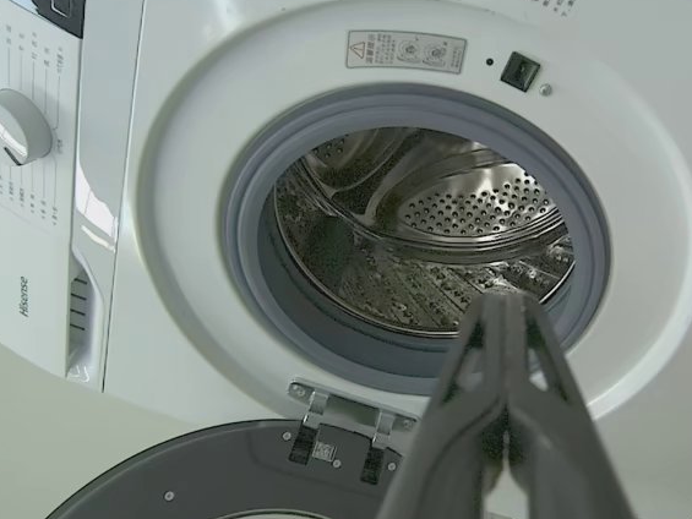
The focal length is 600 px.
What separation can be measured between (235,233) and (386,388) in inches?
8.87

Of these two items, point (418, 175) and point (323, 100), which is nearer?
point (323, 100)

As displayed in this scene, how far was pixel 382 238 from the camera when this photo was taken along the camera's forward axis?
0.983 m

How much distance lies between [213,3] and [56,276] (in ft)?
1.063

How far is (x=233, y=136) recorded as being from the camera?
1.656ft

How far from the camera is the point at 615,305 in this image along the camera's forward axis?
1.703 ft

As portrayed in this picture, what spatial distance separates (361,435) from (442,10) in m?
0.440

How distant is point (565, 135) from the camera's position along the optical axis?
0.438 meters

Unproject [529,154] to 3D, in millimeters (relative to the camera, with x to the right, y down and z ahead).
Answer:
(137, -81, 452)

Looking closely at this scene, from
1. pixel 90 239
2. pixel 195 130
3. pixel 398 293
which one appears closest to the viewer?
pixel 195 130

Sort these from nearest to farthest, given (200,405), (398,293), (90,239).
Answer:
(90,239)
(200,405)
(398,293)

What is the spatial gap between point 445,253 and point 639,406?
0.440m

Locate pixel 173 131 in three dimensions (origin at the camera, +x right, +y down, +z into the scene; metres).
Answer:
(-0.127, -0.097, 0.511)

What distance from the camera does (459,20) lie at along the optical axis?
0.406 m

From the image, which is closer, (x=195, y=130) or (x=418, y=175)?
(x=195, y=130)

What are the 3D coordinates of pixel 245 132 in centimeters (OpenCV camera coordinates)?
(-7.4, -9.6, 49.9)

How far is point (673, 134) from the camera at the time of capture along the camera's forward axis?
396 millimetres

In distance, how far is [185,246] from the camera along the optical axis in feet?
1.926

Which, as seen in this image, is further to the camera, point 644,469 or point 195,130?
point 644,469

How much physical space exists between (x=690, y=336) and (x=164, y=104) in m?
0.469

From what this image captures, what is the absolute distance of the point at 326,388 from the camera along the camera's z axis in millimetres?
674

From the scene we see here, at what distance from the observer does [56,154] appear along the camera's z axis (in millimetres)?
549

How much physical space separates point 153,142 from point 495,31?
272 millimetres
